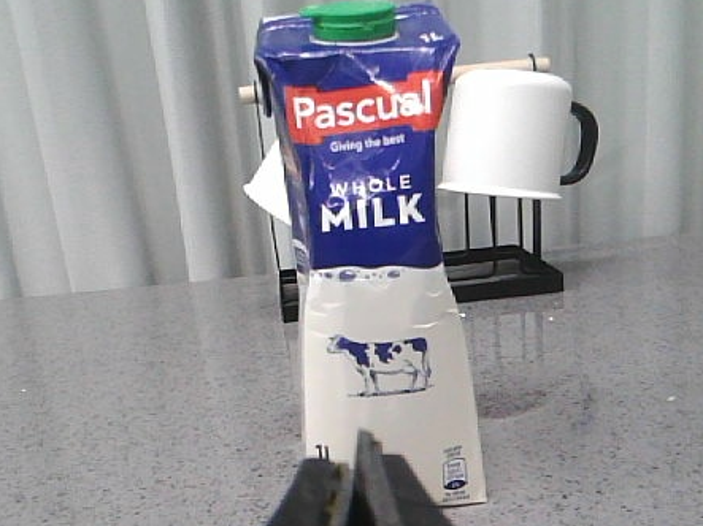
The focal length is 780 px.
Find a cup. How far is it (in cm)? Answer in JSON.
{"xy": [510, 113], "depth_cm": 54.1}
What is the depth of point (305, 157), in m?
0.274
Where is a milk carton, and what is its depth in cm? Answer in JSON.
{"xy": [354, 70], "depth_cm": 26.8}
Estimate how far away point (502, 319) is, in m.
0.569
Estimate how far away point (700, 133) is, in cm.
75.9
